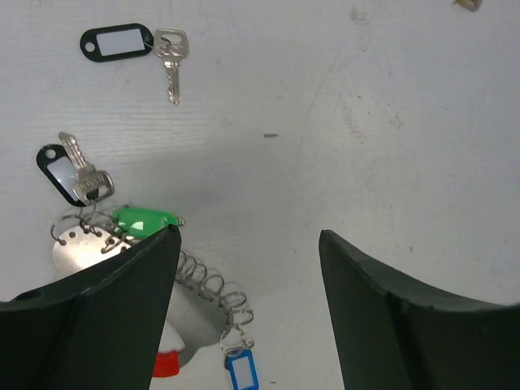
Prompt: With a dark bar growing down from the image's top, would the blue tag located at [242, 370] stay uncovered longer than the green tag located at [140, 223]?
Response: yes

Prompt: If the green tag located at [140, 223] tows the blue tag located at [242, 370] behind it, which way is the pair heading in the image, left or right?
Response: left

Prompt: To find the green tag located at [140, 223] in the image after spotting the blue tag located at [242, 370], should I look right or left?
Response: left

